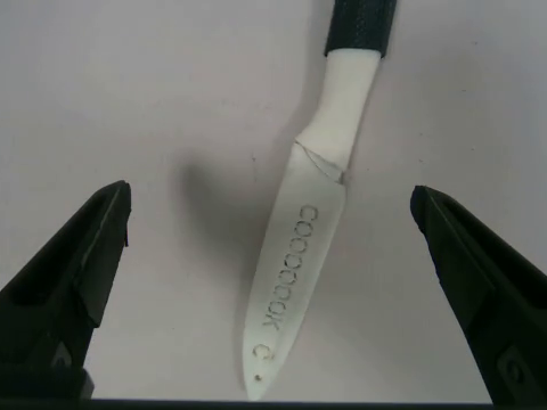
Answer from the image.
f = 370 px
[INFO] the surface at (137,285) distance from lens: 186 mm
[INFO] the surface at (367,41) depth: 167 mm
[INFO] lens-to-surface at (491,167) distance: 193 mm
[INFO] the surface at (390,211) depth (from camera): 191 mm
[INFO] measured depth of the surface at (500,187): 194 mm
